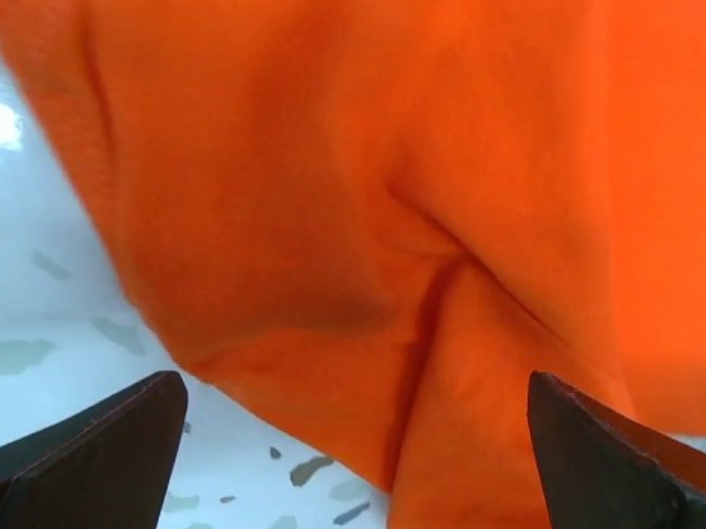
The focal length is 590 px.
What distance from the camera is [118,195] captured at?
6.13 inches

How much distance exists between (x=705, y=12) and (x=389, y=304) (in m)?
0.138

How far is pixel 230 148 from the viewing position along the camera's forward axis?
158 mm

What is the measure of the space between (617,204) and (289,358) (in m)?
0.128

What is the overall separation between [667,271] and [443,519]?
0.433ft

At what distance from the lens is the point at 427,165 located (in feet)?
0.570

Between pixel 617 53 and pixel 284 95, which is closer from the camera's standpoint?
pixel 284 95

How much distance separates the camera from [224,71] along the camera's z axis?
150 millimetres

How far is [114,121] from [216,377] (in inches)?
3.11

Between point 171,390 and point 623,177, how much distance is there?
0.163 m

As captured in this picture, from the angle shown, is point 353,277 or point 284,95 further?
point 353,277

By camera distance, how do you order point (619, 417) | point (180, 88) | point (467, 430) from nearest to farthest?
point (619, 417), point (180, 88), point (467, 430)

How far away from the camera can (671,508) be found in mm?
72

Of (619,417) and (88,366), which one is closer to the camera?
(619,417)

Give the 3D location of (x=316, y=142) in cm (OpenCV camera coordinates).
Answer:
(-1.0, -3.3, 16.0)

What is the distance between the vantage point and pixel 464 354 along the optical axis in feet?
0.652

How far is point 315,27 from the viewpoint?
0.492ft

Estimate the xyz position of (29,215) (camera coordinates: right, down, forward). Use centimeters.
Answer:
(-8.3, -1.2, 15.5)

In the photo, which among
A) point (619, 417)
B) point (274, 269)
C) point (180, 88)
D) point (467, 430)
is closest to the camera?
point (619, 417)

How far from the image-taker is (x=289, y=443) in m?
0.212

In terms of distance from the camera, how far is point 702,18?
0.607ft

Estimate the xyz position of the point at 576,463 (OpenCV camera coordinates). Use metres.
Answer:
(0.042, 0.038, 0.107)

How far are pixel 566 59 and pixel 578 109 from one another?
15 mm
